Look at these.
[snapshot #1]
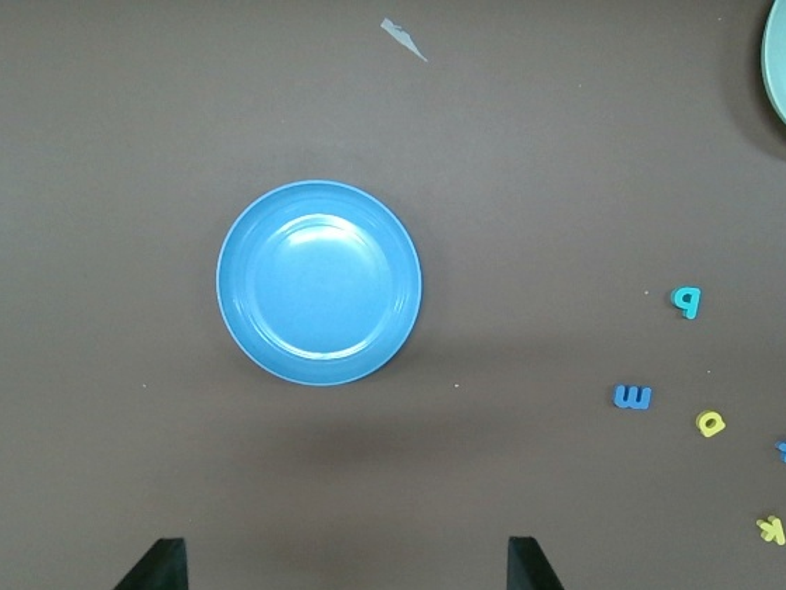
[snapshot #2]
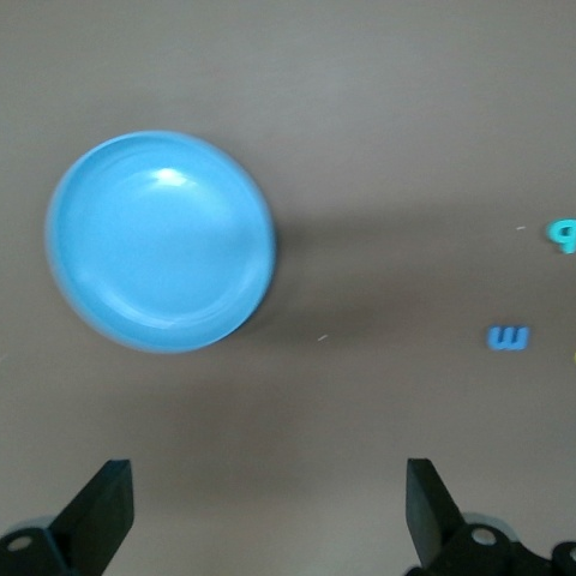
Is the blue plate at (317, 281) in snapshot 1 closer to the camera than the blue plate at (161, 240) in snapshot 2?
no

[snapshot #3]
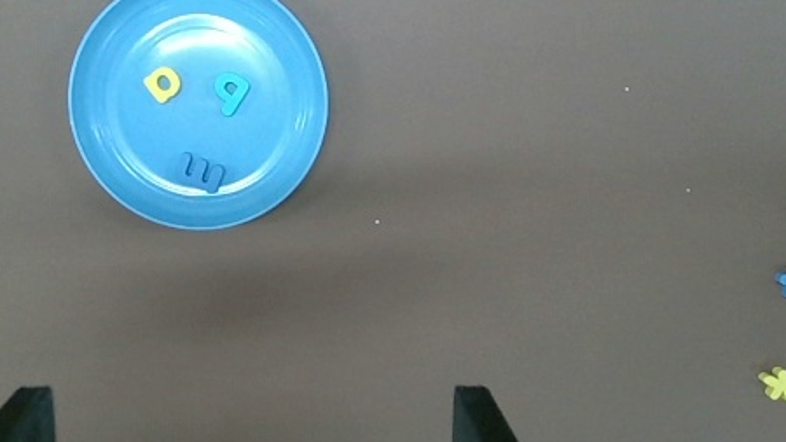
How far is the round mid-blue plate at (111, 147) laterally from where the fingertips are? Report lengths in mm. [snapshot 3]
left by 137 mm

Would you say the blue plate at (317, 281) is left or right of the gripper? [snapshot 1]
left

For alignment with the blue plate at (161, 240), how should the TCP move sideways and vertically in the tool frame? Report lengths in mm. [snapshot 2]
left by 118 mm and up by 87 mm

